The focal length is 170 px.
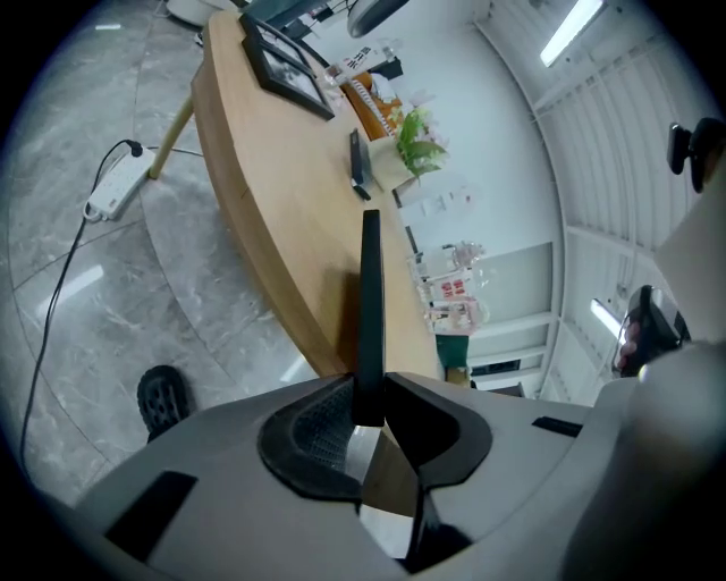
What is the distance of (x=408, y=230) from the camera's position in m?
2.83

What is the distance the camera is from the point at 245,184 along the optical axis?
91 millimetres

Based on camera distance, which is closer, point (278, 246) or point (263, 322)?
point (278, 246)

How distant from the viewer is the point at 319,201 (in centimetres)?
15.9

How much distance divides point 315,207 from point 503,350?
4851mm

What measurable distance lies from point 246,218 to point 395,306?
0.775 ft

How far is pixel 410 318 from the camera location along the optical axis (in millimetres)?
350

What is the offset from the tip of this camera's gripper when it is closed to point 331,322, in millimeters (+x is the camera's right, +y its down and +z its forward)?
(-37, -27, 27)

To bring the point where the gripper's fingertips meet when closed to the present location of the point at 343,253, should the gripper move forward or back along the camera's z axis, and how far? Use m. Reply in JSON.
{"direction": "forward", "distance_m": 0.067}

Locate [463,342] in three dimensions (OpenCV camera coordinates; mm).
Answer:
(1695, 923, 2749)

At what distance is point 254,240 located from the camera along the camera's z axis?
0.355ft

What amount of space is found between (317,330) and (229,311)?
0.70 m

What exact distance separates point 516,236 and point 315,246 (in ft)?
11.16

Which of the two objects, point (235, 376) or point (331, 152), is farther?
point (235, 376)

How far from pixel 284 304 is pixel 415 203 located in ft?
8.70

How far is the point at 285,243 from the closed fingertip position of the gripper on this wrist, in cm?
10.9

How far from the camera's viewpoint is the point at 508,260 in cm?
251.4

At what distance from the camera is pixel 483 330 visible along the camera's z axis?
322.3 cm

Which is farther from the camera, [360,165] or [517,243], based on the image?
[517,243]

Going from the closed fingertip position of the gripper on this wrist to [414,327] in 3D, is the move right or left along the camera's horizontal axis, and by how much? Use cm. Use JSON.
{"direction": "right", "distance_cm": 9.6}

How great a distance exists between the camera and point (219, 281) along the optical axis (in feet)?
1.87

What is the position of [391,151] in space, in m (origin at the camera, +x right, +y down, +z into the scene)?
(0.051, -0.292, 0.303)

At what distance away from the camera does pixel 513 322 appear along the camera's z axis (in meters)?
2.95

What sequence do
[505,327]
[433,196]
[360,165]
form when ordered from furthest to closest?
1. [505,327]
2. [433,196]
3. [360,165]

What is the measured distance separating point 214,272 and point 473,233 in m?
3.17

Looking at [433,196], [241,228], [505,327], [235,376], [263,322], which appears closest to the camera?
[241,228]

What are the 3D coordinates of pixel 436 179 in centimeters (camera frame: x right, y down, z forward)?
(106.9, -172.4, 231.2)
